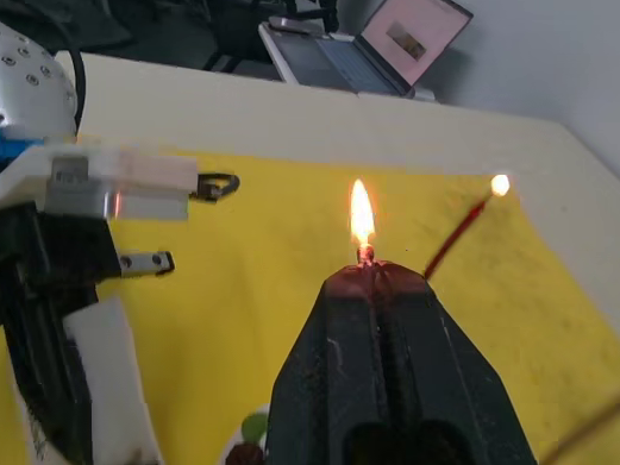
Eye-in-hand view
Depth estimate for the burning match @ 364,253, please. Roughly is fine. 11 cm
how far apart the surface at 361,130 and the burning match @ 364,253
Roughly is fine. 50 cm
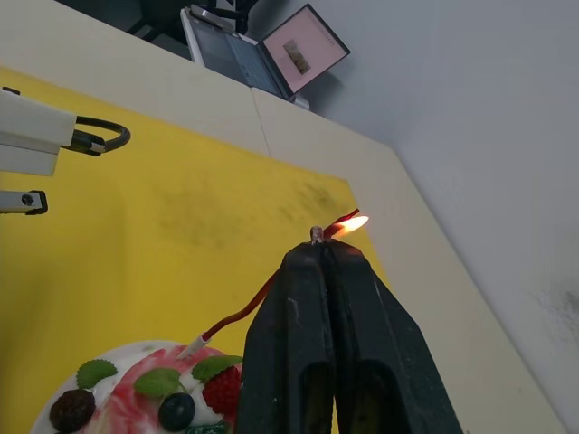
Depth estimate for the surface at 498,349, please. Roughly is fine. 52 cm
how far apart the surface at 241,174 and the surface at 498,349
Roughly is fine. 46 cm
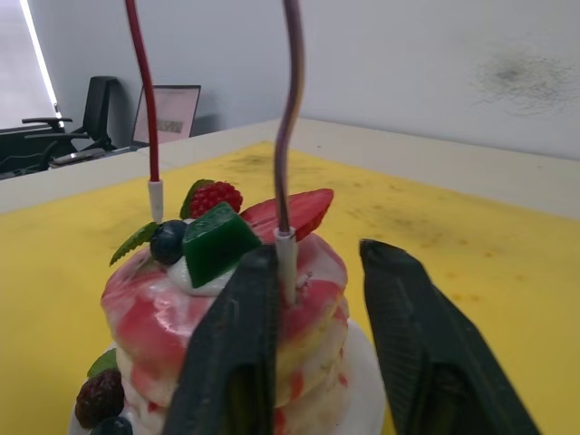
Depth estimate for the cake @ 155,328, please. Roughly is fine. 10 cm
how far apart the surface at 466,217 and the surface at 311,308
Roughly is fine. 26 cm
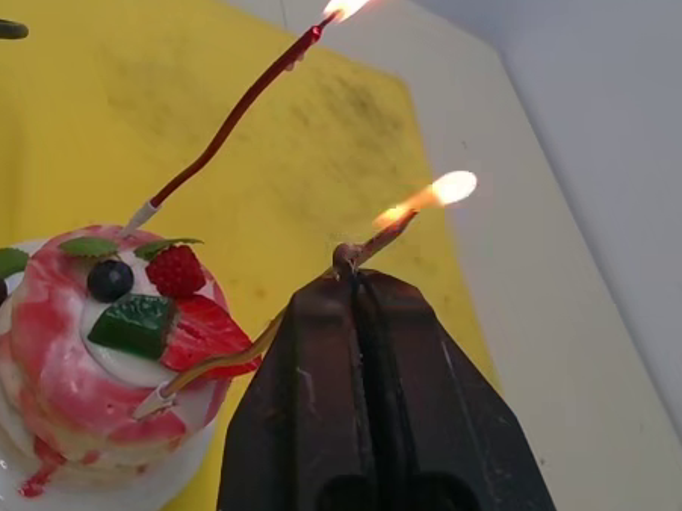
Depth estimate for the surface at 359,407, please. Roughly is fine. 7 cm
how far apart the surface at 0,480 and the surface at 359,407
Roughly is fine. 19 cm
